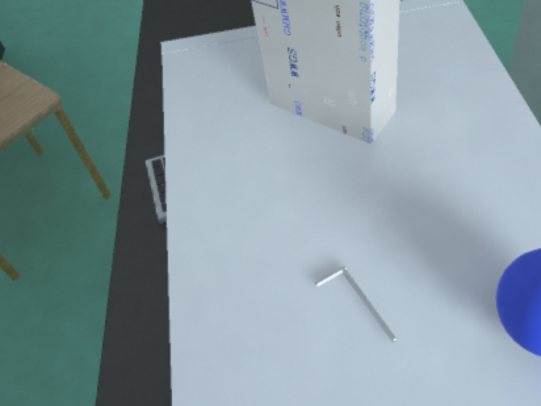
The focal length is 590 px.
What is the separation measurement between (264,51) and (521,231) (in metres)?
0.212

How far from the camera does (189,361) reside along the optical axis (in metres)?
0.341

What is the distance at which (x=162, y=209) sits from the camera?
93.4cm

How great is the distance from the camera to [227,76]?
48.3 centimetres

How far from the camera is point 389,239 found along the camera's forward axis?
1.209ft

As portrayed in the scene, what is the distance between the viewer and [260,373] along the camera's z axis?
330 millimetres

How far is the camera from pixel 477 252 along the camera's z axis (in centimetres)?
35.4

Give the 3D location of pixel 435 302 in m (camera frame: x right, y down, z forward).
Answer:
(0.096, 0.058, 0.339)

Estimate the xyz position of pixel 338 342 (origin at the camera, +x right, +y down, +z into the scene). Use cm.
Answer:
(3.8, 7.8, 33.4)

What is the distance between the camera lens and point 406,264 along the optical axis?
14.03 inches

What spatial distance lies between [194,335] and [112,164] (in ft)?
6.370

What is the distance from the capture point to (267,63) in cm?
42.0

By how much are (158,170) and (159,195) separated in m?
0.053

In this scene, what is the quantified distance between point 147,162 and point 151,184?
0.051 m

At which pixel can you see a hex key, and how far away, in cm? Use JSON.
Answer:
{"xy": [361, 296], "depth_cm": 34.5}
